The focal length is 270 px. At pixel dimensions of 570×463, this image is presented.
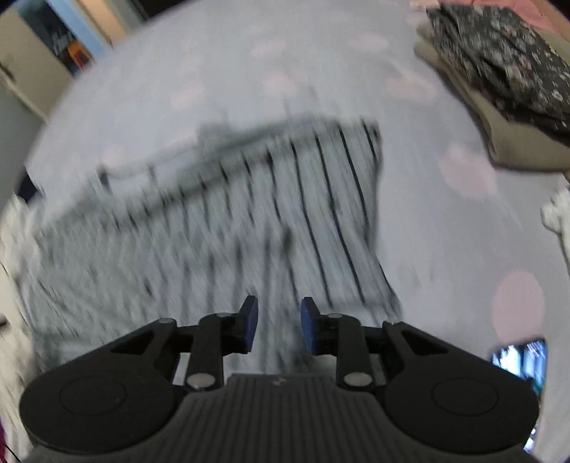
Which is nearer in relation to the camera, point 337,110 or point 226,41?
point 337,110

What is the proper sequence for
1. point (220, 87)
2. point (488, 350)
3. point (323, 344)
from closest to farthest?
point (323, 344) → point (488, 350) → point (220, 87)

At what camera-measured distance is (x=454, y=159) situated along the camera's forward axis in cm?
22.8

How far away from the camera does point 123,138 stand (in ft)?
1.286

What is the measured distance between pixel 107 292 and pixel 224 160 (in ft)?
0.680

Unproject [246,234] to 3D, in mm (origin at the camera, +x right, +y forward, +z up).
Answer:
(-33, 242, 6)

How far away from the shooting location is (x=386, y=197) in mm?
233

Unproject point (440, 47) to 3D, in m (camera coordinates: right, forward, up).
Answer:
(0.192, 0.215, 0.234)

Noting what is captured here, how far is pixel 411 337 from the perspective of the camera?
7.7cm

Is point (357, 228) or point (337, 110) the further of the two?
point (337, 110)

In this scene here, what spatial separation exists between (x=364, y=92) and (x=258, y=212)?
213 mm

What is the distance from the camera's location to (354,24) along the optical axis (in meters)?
0.371

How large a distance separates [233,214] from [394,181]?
0.159 meters

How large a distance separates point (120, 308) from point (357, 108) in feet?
1.175

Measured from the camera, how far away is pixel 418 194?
0.225 metres

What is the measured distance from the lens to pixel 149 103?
16.36 inches

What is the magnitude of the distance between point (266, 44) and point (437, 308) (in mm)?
497

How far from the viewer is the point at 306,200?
0.769 ft

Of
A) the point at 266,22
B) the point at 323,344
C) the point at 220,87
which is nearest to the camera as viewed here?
the point at 323,344

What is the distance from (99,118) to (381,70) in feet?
1.991

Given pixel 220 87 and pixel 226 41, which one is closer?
pixel 220 87

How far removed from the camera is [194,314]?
0.740 ft

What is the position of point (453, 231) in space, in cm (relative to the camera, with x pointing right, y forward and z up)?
(15.4, 20.4, 0.8)
